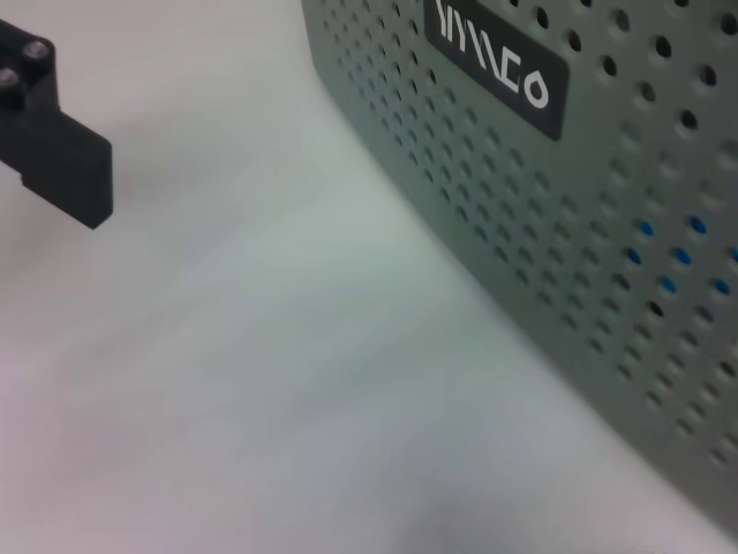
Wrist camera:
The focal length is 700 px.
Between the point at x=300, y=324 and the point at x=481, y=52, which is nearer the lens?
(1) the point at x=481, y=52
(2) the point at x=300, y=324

(1) the point at x=481, y=52

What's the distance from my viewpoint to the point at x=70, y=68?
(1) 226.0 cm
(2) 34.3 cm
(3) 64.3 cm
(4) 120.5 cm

(2) 34.3 cm

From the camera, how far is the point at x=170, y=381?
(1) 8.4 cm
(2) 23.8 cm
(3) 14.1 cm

(2) 23.8 cm

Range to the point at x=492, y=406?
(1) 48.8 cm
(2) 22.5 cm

(2) 22.5 cm

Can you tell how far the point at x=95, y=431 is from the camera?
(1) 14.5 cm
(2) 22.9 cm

(2) 22.9 cm

